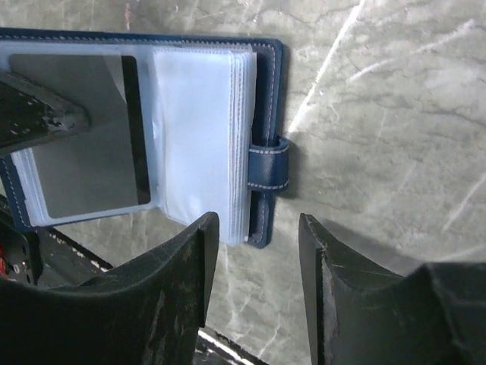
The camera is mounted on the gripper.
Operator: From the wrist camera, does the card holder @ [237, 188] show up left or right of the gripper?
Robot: left
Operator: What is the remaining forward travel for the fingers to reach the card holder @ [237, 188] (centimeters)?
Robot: 1.8
